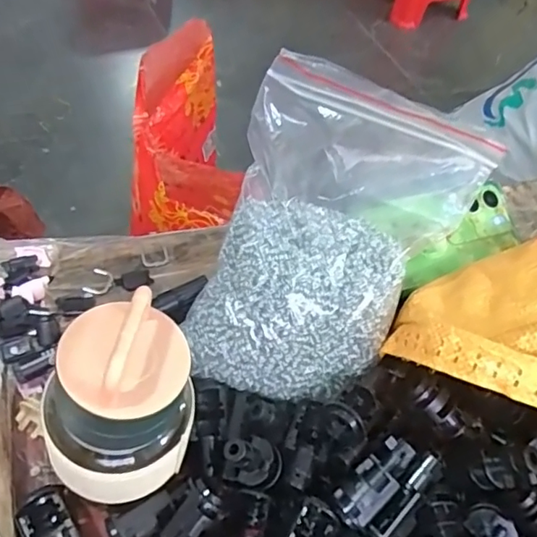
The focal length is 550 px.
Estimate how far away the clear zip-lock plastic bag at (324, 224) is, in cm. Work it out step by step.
Endpoints: (391, 91), (253, 393)
True span ≈ 20.0 cm
Apparent span = √((391 − 253)² + (393 − 91)²) = 332 px
Distance = focal length × true span / apparent span = 550 × 20.0 / 332 = 33.1 cm
